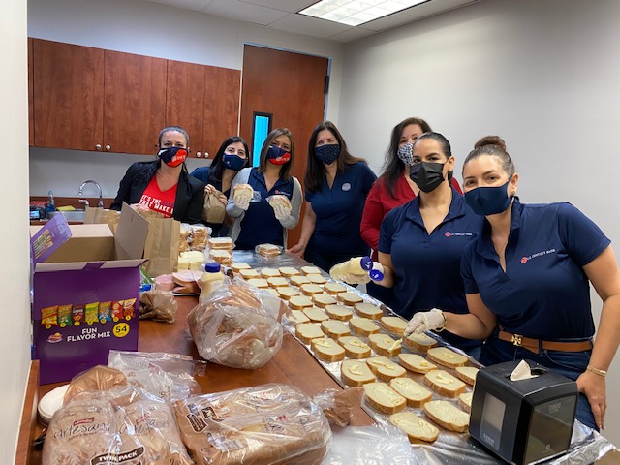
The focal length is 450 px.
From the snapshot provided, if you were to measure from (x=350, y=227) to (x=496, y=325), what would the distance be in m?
1.64

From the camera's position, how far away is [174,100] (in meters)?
4.20

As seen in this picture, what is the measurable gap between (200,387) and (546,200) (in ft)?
9.73

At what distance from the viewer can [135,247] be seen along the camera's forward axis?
4.13 ft

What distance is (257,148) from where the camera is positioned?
521 cm

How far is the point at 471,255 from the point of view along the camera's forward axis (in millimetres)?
1762

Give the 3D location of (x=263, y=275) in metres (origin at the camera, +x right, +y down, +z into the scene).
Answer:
(-0.25, 0.23, 2.33)

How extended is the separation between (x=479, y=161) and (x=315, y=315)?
2.87ft

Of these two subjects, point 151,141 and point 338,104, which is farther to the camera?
point 338,104

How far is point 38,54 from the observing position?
11.9 ft

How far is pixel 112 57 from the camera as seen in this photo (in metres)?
3.91

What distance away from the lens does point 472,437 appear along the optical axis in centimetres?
110

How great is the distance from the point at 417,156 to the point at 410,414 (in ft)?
4.34

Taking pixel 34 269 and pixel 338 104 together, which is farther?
pixel 338 104

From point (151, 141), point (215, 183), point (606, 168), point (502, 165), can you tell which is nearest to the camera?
point (502, 165)

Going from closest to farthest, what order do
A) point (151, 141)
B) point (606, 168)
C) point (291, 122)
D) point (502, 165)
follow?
point (502, 165), point (606, 168), point (151, 141), point (291, 122)

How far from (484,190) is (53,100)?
142 inches

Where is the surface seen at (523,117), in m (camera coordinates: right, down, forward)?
(1.62, -0.87, 3.38)

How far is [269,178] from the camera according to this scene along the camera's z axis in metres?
3.20

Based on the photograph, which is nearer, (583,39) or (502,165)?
(502,165)

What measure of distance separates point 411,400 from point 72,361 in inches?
34.6

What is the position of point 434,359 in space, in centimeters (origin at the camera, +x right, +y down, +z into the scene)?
(41, 42, 148)

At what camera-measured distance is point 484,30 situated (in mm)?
3674
